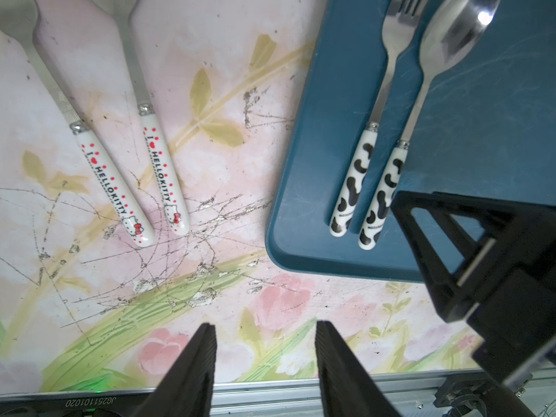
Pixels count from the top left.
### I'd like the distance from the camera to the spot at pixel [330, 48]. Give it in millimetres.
148

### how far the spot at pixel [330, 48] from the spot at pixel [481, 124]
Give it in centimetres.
14.1

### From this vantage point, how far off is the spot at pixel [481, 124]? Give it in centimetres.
19.5

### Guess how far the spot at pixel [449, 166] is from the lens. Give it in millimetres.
206

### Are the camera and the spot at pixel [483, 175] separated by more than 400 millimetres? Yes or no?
no

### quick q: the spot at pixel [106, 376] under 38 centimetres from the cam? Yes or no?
yes

